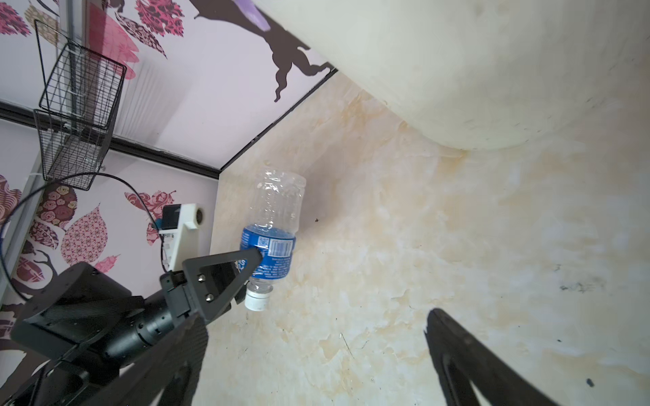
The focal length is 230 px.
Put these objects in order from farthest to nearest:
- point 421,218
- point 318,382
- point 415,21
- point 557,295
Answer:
1. point 318,382
2. point 421,218
3. point 557,295
4. point 415,21

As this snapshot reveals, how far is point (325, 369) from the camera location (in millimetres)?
348

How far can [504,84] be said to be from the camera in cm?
14.9

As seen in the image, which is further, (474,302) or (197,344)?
(474,302)

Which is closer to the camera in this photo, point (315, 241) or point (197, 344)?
point (197, 344)

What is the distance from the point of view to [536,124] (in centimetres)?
19.9

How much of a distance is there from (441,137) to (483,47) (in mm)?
141

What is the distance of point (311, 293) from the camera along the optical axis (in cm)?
40.3

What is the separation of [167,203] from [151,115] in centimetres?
28.7

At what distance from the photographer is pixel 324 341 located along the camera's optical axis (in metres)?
0.361

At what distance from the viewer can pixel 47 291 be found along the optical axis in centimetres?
22.7

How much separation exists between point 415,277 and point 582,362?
137mm

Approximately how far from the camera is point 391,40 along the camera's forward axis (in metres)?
0.122

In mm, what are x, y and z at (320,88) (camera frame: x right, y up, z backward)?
(12, 222, -519)

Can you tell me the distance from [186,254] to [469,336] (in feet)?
0.994

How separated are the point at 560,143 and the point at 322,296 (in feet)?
1.139

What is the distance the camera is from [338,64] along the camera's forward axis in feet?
0.547

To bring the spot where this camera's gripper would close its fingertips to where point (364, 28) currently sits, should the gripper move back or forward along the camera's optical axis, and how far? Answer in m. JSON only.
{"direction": "forward", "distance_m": 0.023}

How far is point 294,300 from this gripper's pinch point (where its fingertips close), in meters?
0.370

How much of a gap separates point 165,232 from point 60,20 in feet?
1.404

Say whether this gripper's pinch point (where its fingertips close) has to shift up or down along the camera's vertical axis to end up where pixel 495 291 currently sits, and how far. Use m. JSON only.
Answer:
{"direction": "down", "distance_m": 0.041}

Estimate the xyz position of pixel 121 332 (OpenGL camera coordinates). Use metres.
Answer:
(-0.215, -0.146, -0.253)

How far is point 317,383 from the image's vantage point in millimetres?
353

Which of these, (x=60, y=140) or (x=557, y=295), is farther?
(x=60, y=140)

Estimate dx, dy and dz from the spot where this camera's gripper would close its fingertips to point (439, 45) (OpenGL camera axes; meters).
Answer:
(0.067, 0.124, -0.027)

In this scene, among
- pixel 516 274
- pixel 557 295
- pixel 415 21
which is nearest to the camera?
pixel 415 21

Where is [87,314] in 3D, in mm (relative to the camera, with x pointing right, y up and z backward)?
(-222, -112, -222)
